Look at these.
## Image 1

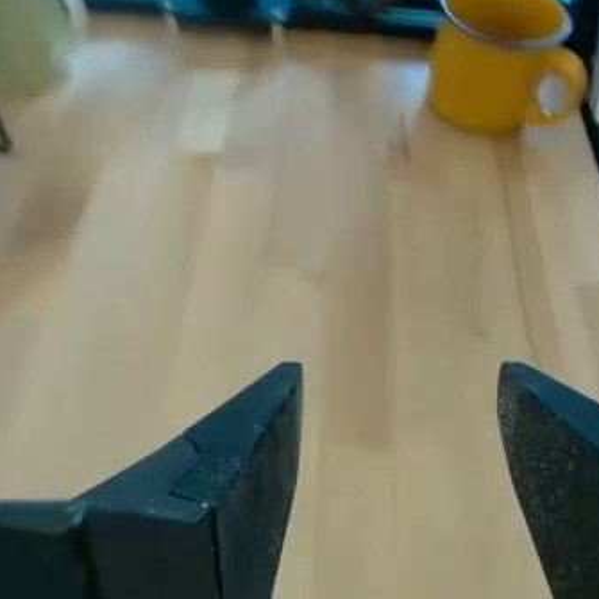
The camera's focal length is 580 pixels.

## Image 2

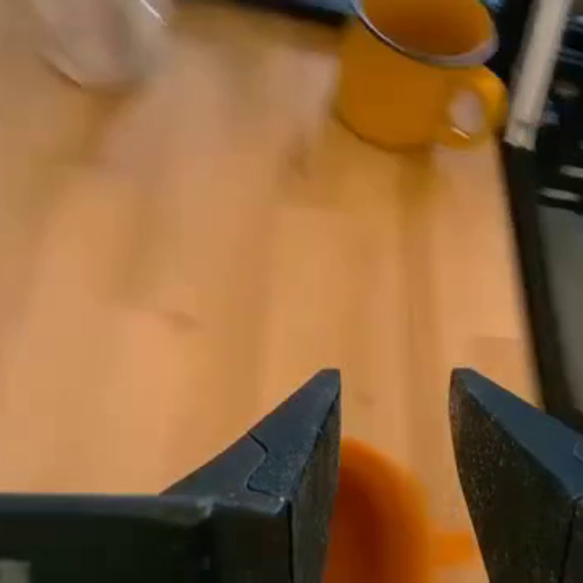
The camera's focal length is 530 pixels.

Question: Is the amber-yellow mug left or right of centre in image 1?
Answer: right

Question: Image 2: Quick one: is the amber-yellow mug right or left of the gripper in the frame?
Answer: right

